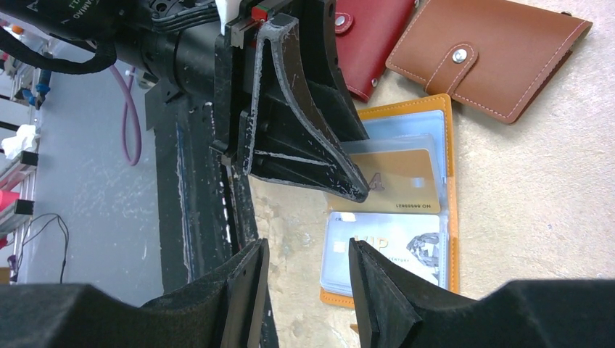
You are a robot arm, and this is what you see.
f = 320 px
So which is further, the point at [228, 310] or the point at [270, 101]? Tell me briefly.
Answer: Probably the point at [270, 101].
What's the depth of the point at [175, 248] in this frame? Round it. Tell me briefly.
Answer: About 36cm from the camera.
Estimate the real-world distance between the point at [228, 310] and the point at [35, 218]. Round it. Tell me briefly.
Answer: Somewhere around 75cm.
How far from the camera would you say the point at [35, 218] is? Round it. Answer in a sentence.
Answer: It's about 61cm away.
